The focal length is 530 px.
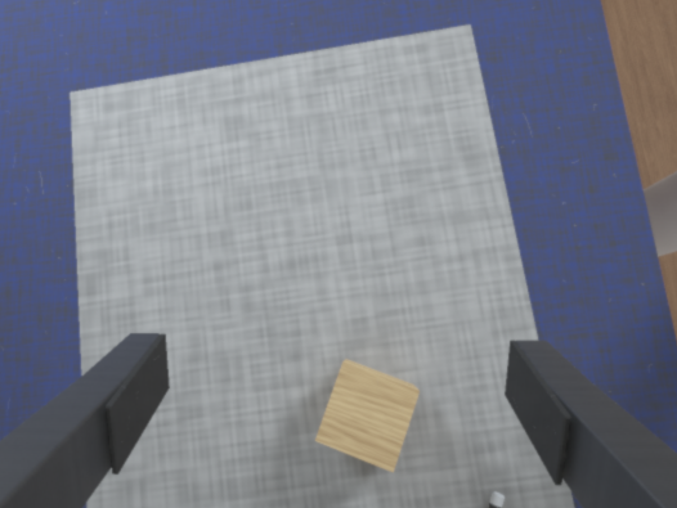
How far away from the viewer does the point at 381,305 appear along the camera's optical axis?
0.455 meters

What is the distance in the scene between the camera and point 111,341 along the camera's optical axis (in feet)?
1.520

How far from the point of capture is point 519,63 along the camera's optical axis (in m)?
0.484

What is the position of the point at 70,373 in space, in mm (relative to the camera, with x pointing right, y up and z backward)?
(-235, -105, -462)

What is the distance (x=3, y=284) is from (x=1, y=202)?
7.9cm

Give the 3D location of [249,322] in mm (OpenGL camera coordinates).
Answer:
(-77, -59, -459)

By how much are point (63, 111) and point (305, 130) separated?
0.238 metres

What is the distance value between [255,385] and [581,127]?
36.2 cm

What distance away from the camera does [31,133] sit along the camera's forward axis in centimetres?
50.1

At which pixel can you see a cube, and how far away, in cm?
(368, 414), 38.5 cm

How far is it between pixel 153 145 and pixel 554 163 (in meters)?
0.364

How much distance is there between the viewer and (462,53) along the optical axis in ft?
1.600

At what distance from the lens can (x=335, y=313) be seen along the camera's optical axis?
456mm

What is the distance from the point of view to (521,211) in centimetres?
46.2

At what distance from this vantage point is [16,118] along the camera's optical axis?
1.655ft
